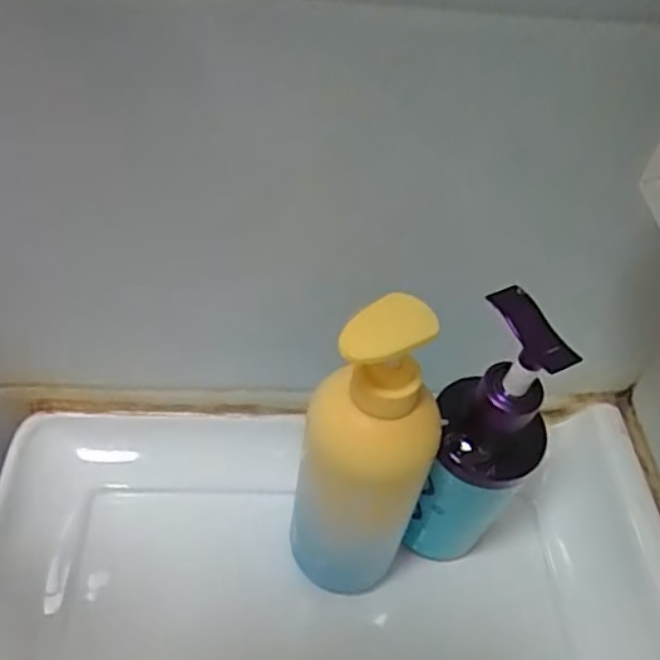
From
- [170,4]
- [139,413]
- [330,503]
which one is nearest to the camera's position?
[170,4]

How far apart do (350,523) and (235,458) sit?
148mm

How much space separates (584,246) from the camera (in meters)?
0.486

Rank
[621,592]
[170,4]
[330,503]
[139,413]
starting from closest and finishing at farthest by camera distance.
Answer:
1. [170,4]
2. [330,503]
3. [621,592]
4. [139,413]

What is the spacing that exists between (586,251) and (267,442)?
0.272 meters

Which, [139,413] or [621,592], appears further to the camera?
[139,413]

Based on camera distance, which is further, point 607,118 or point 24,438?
point 24,438

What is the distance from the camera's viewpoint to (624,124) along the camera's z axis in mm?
426

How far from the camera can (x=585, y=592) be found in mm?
483

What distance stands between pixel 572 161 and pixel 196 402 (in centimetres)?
31.6

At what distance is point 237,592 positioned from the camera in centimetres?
51.8

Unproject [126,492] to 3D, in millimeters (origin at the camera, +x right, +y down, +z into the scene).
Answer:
(-151, 120, 522)

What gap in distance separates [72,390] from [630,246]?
41.2cm

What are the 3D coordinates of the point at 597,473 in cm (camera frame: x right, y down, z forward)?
(20.1, 10.8, 53.0)

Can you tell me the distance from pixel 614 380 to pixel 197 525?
34.2cm

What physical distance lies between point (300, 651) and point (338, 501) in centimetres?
15.2

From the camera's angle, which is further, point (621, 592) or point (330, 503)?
point (621, 592)

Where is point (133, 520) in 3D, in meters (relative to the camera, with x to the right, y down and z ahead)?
(-0.145, 0.140, 0.520)

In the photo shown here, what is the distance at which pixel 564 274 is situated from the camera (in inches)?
19.76

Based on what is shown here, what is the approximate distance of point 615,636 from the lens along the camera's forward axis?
46.2 cm

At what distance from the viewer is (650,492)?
1.689 feet

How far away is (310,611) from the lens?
0.512 meters

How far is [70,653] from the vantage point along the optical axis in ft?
1.555
